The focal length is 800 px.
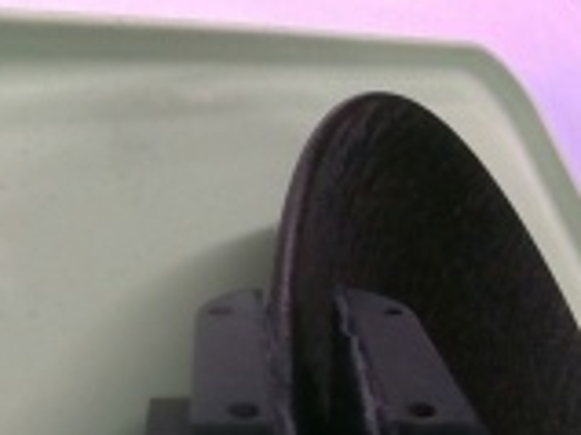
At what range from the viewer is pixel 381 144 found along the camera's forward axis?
0.179 metres

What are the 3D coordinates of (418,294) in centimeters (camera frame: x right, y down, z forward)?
(2.9, 1.8, 18.4)

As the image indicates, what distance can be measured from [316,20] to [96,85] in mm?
110

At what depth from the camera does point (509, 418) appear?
7.87 inches

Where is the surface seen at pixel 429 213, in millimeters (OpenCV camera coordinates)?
(33, 0, 195)

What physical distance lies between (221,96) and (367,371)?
12.6 cm

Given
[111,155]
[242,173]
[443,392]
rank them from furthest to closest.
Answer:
[242,173]
[111,155]
[443,392]

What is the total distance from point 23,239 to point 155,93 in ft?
0.185

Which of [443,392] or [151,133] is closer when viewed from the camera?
[443,392]

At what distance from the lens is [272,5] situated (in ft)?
0.811

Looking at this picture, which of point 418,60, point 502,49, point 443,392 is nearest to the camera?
point 443,392

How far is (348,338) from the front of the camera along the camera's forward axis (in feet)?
0.319

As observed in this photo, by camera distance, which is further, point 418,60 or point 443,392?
point 418,60

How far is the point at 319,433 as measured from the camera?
97mm

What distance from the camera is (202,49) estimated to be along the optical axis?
19.9 cm

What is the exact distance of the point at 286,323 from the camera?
0.342 ft

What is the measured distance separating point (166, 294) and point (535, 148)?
21.4 centimetres

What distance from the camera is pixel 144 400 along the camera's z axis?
0.146 metres

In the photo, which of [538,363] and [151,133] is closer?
[151,133]

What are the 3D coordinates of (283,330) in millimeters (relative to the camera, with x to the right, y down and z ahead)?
(-1, 15, 103)

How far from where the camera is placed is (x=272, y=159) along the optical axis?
208 mm

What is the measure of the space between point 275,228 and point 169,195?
0.108 feet

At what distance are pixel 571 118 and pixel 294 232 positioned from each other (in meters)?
0.319
